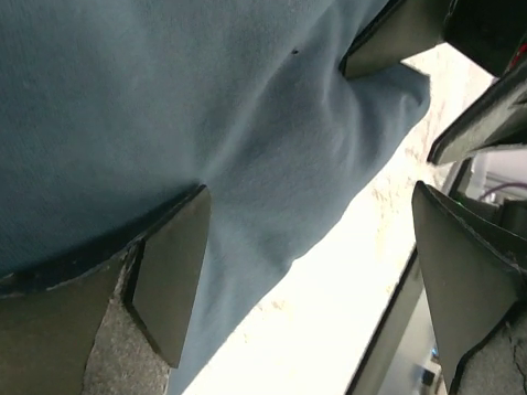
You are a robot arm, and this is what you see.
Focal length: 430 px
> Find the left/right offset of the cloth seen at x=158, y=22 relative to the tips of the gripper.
3.4 centimeters left
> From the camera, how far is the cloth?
9.9 centimeters
